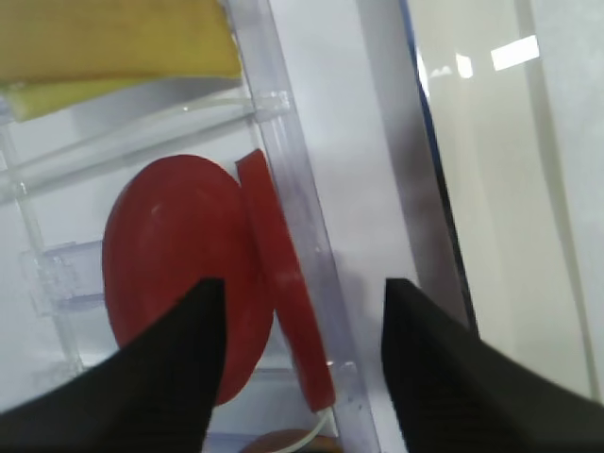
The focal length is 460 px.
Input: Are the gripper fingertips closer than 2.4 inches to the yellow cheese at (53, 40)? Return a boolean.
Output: false
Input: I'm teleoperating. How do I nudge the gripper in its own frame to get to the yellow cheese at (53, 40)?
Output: 2.8 inches to the left / 2.6 inches up / 1.5 inches forward
